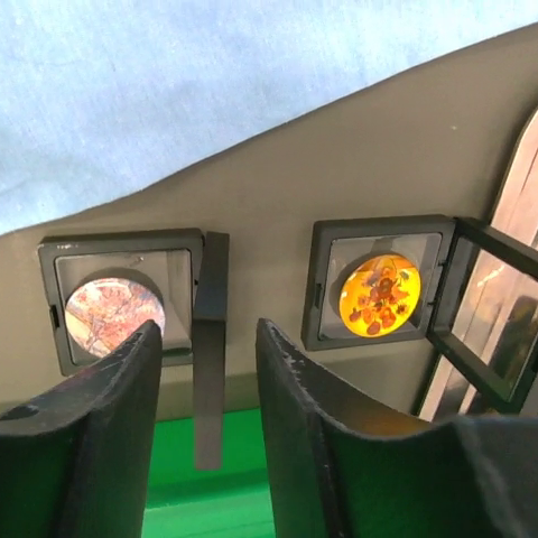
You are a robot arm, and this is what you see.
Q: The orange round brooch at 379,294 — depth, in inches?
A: It's about 8.4 in away.
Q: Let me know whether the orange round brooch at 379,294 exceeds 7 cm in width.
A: No
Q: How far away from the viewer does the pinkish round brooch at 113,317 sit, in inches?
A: Its depth is about 7.6 in.
